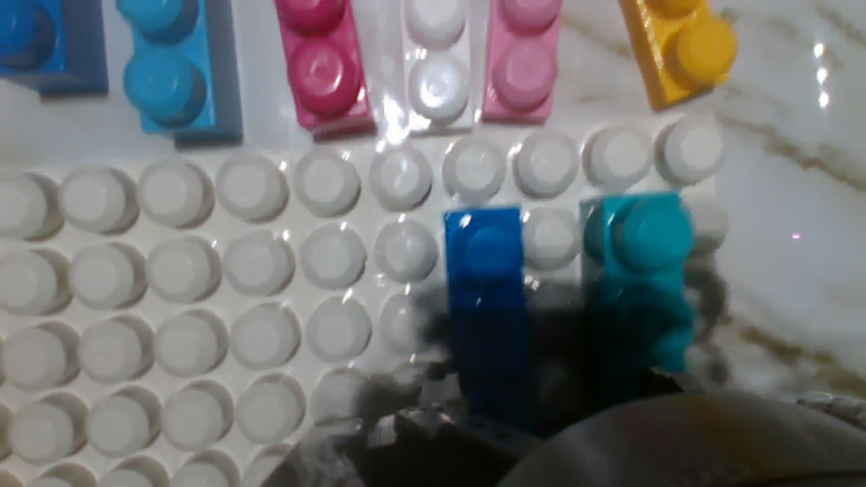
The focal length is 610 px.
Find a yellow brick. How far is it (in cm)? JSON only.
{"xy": [705, 53], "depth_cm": 26.2}
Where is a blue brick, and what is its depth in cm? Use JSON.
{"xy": [181, 68], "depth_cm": 23.6}
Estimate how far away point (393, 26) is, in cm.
29.1
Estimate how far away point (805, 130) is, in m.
0.304
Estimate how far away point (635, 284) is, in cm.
24.2
